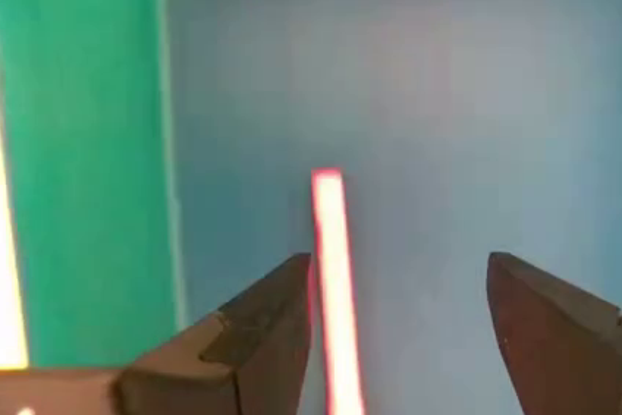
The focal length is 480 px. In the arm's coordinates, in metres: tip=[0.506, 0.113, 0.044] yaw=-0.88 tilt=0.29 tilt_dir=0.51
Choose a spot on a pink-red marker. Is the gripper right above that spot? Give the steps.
Pink-red marker: at (327, 264)
Where the gripper would land: (386, 245)
Gap right in the image ~ -0.019 m
Gap up in the image ~ -0.005 m
Image right, in the arm's axes = (cos(yaw), sin(yaw)) = (cos(-0.88), sin(-0.88)) = (0.637, -0.771)
Image up, in the arm's axes = (-sin(yaw), cos(yaw)) = (0.771, 0.637)
Move = gap right * image right + gap up * image up = -0.019 * (0.637, -0.771) + (-0.005) * (0.771, 0.637) = (-0.016, 0.011) m
New position = tip + move = (0.506, 0.113) + (-0.016, 0.011) = (0.490, 0.124) m
Distance to move = sqrt((-0.016)**2 + 0.011**2) = 0.019 m
Lined up (within 0.02 m)? 0.019 < 0.02, so yes
